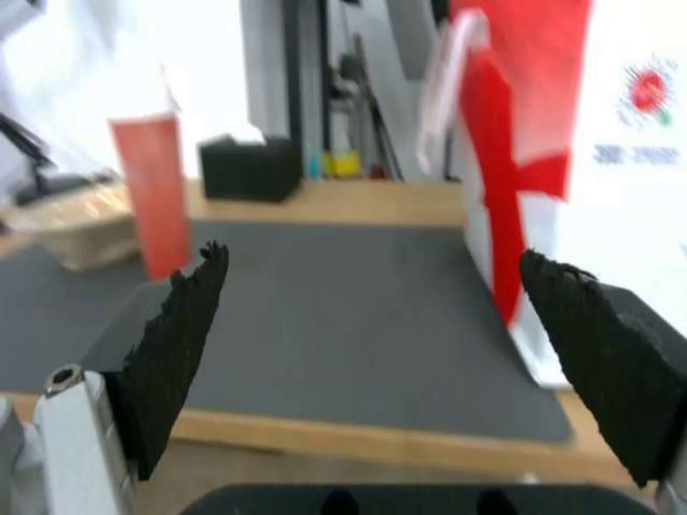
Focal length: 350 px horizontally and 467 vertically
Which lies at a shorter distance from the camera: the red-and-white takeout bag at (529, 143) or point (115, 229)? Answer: Should be the red-and-white takeout bag at (529, 143).
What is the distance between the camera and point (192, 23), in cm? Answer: Depth: 87.4 cm.
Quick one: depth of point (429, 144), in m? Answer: 0.404 m.
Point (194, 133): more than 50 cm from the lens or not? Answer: yes
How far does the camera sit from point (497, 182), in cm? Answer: Its depth is about 33.6 cm.
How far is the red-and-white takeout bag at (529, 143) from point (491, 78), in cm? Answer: Roughly 6.5 cm.
